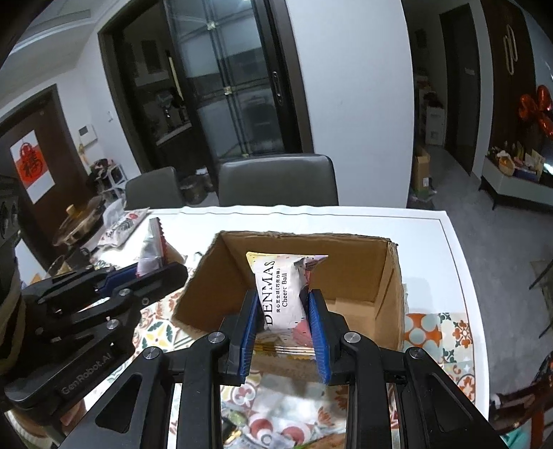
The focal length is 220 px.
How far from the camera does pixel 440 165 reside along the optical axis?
79.94 inches

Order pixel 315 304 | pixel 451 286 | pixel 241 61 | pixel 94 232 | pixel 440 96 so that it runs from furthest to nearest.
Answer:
pixel 440 96, pixel 241 61, pixel 94 232, pixel 451 286, pixel 315 304

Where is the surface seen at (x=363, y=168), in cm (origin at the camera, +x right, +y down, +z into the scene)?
(51.8, -34.0, 122.3)

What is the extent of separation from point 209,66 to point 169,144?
1.105 metres

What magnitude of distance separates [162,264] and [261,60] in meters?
1.357

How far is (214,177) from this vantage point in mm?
1718

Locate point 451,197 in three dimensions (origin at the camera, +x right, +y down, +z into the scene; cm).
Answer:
(162.2, -27.7, 156.8)

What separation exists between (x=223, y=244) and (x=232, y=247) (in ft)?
0.048

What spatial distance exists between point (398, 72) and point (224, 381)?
1.280m

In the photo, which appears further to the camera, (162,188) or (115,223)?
(162,188)

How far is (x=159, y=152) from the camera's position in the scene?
1885 mm

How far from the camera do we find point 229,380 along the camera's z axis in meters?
0.064

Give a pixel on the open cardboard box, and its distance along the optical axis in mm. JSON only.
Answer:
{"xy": [383, 276], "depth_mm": 256}

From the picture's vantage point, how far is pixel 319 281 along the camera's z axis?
0.315m

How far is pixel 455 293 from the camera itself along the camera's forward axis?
0.937 ft

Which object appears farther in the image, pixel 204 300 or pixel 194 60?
pixel 194 60

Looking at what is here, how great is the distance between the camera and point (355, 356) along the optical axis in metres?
0.066

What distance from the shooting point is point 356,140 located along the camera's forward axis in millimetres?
1127
